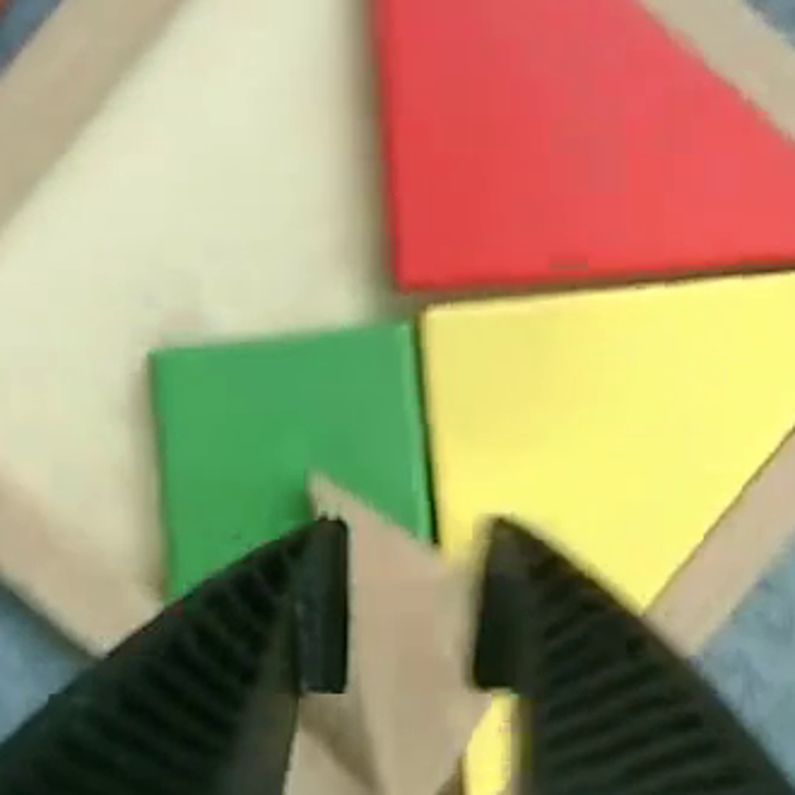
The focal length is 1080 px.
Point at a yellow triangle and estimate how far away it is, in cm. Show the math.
Position in the image: (601, 417)
Edge pixels: (667, 285), (693, 549)
Size in pixels = √((693 - 667)² + (549 - 285)²) = 265 px
True size ≈ 3.5 cm
Depth = focal length · true size / size in pixels = 1080 · 3.5 / 265 = 14.3 cm
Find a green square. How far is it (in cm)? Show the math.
Position in the image: (258, 413)
Edge pixels: (161, 474), (422, 442)
Size in pixels = √((422 - 161)² + (474 - 442)²) = 263 px
True size ≈ 3.4 cm
Depth = focal length · true size / size in pixels = 1080 · 3.4 / 263 = 14.0 cm
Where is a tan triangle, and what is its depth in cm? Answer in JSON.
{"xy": [403, 721], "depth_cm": 14.3}
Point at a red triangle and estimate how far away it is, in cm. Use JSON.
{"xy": [564, 143], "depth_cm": 14.3}
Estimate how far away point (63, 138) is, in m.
0.142
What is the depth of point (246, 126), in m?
0.147
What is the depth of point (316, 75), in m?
0.147
